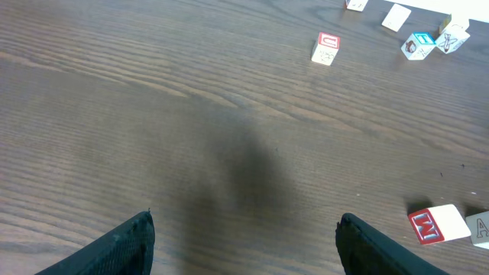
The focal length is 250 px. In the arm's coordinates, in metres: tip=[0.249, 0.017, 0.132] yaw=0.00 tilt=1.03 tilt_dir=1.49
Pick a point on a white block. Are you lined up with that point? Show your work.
White block: pixel (437, 221)
Where the gripper would land if lowered vertically: (221, 263)
Gap right in the image ≈ 0.195 m
Gap up in the image ≈ 0.035 m
Image right, in the arm's axes = (cos(yaw), sin(yaw)) = (cos(0.00), sin(0.00)) = (1.000, 0.000)
Image up, in the arm's axes = (-sin(yaw), cos(yaw)) = (0.000, 1.000)
Move = gap right × image right + gap up × image up = 0.195 × (1.000, 0.000) + 0.035 × (0.000, 1.000) = (0.195, 0.035) m
New position = tip + move = (0.249, 0.017) + (0.195, 0.035) = (0.444, 0.052) m
Length of the move = √(0.195² + 0.035²) = 0.198 m
Lined up (within 0.02 m)? 0.198 ≥ 0.02, so no
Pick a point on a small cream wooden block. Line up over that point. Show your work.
Small cream wooden block: pixel (326, 46)
Where the gripper would land if lowered vertically: (221, 263)
Gap right in the image ≈ 0.128 m
Gap up in the image ≈ 0.270 m
Image right, in the arm's axes = (cos(yaw), sin(yaw)) = (cos(0.00), sin(0.00)) = (1.000, 0.000)
Image up, in the arm's axes = (-sin(yaw), cos(yaw)) = (0.000, 1.000)
Move = gap right × image right + gap up × image up = 0.128 × (1.000, 0.000) + 0.270 × (0.000, 1.000) = (0.128, 0.270) m
New position = tip + move = (0.249, 0.017) + (0.128, 0.270) = (0.377, 0.287) m
Length of the move = √(0.128² + 0.270²) = 0.299 m
Lined up to begin with (within 0.02 m)? 0.299 ≥ 0.02, so no
